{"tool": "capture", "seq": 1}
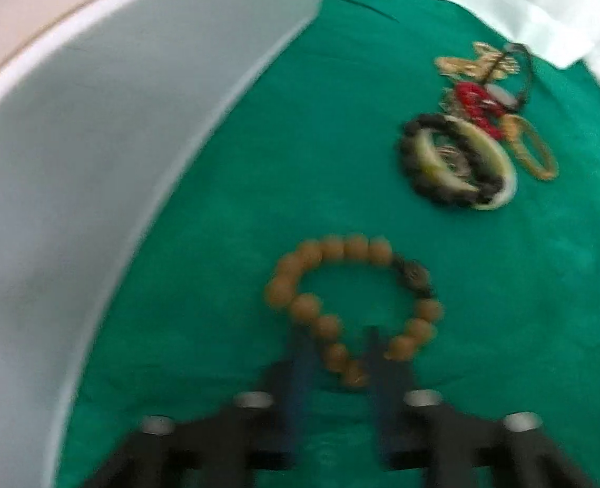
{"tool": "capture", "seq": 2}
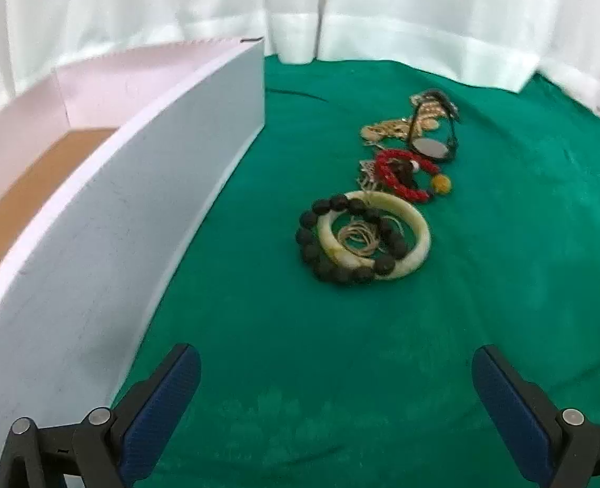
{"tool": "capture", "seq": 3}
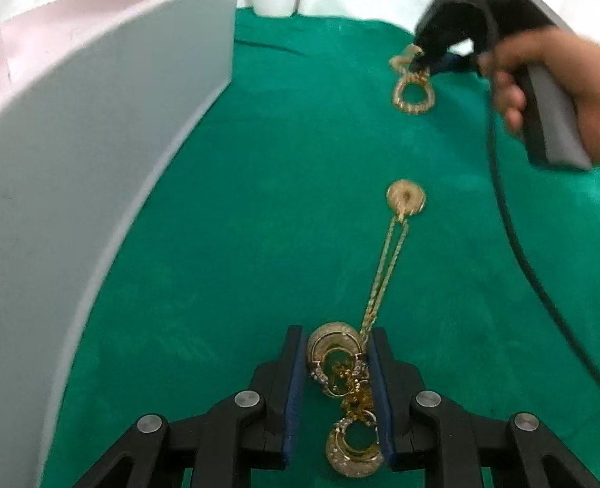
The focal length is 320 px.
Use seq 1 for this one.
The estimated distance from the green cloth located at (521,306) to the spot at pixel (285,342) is 120 millimetres.
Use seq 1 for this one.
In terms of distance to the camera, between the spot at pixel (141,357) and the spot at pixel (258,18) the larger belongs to the spot at pixel (258,18).
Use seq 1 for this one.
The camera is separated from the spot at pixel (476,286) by 136 millimetres.
